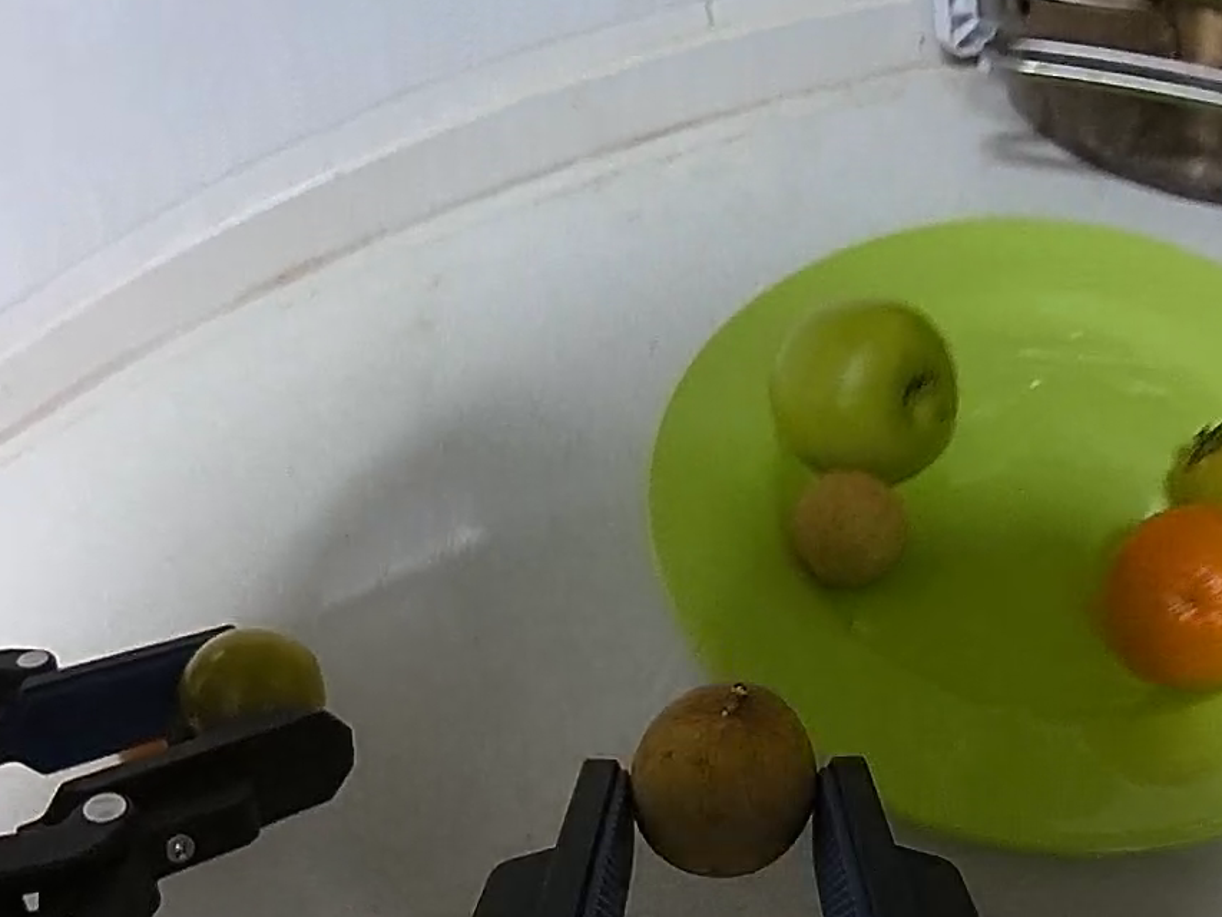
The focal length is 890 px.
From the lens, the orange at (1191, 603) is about 16.8 cm away.
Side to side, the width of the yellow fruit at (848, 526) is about 2.9 cm.
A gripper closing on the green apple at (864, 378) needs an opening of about 4.8 cm.
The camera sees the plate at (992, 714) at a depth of 18.8 cm.
